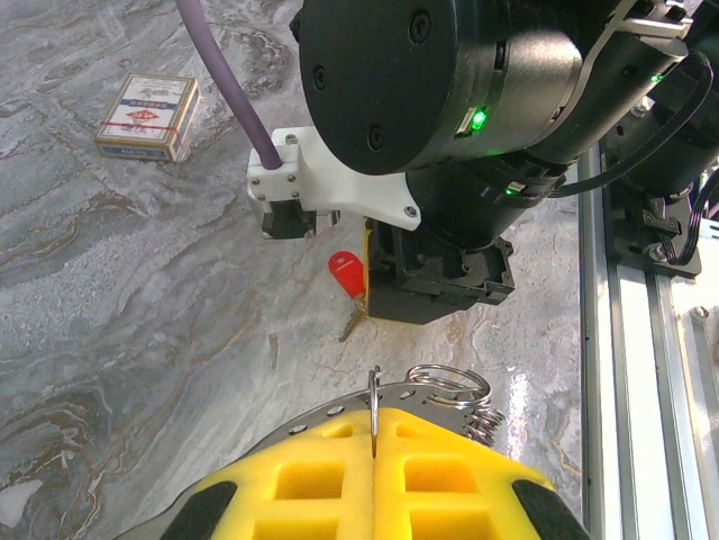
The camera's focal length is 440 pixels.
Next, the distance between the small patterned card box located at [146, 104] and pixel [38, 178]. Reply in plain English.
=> About 10.0cm, straight-line.
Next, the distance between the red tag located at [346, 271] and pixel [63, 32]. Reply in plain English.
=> About 39.8cm, straight-line.
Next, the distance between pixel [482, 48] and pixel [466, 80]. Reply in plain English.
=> About 0.7cm, straight-line.
